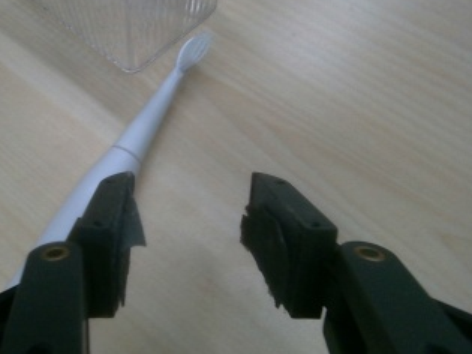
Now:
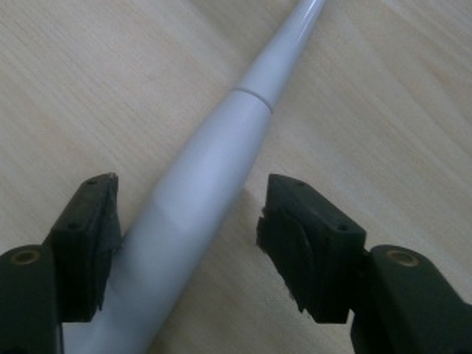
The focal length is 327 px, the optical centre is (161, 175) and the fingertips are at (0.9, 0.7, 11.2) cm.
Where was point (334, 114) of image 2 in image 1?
[198, 161]
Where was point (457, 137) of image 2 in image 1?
[292, 169]
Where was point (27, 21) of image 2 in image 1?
out of view
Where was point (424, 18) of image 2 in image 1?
[256, 91]
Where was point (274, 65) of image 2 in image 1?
[140, 127]
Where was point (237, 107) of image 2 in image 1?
[111, 159]
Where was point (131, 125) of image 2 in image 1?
[41, 182]
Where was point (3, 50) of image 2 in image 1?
out of view
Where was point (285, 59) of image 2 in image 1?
[148, 122]
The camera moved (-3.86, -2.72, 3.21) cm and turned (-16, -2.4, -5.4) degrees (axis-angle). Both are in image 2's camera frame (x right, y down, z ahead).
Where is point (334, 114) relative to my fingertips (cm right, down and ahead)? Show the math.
In image 1: (198, 161)
Lens distortion: small
With the camera's turn undone = (198, 161) rotated by (16, 2.4, 5.4) degrees = (220, 70)
Parallax in x = 220 - 334 = -114 px
Pixels from centre = 220 - 161 = 59 px
Depth = (focal length * move right - pixels from centre * move ahead) / parallax = (327 * (-3.86) - 59 * 3.21) / (-114) = (-1262.22 - 189.39) / (-114) = -1451.61 / (-114) = 12.7 cm
Right of the camera = (x - centre x) * depth / focal length = (334 - 161) * 12.7 / 327 = 6.7 cm
Down from the camera = (y - centre y) * depth / focal length = (114 - 175) * 12.7 / 327 = -2.4 cm
Offset = (right, down, depth) - fingertips = (6.7, -2.4, 12.7) - (0.9, 0.7, 11.2) = (5.8, -3.1, 1.5) cm
Is that point where the fingertips would close? no
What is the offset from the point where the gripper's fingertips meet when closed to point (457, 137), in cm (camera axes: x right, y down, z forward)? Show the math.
In image 1: (292, 169)
Lens distortion: small
With the camera's turn undone = (292, 169) rotated by (16, 2.4, 5.4) degrees = (318, 88)
Parallax in x = 318 - 457 = -139 px
Pixels from centre = 318 - 161 = 157 px
Depth = (focal length * move right - pixels from centre * move ahead) / parallax = (327 * (-3.86) - 157 * 3.21) / (-139) = (-1262.22 - 503.97) / (-139) = -1766.19 / (-139) = 12.7 cm
Right of the camera = (x - centre x) * depth / focal length = (457 - 161) * 12.7 / 327 = 11.5 cm
Down from the camera = (y - centre y) * depth / focal length = (137 - 175) * 12.7 / 327 = -1.5 cm
Offset = (right, down, depth) - fingertips = (11.5, -1.5, 12.7) - (0.9, 0.7, 11.2) = (10.6, -2.2, 1.5) cm
Is that point where the fingertips would close? no
